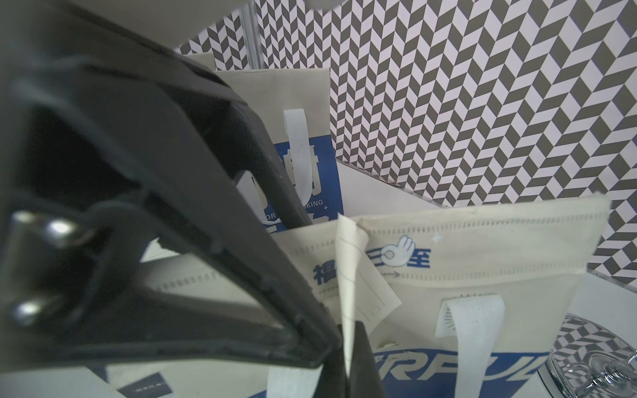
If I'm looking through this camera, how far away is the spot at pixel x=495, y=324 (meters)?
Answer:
Roughly 0.105 meters
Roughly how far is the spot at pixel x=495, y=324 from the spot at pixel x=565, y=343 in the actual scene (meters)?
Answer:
Roughly 0.357 meters
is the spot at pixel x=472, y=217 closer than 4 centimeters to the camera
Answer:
No
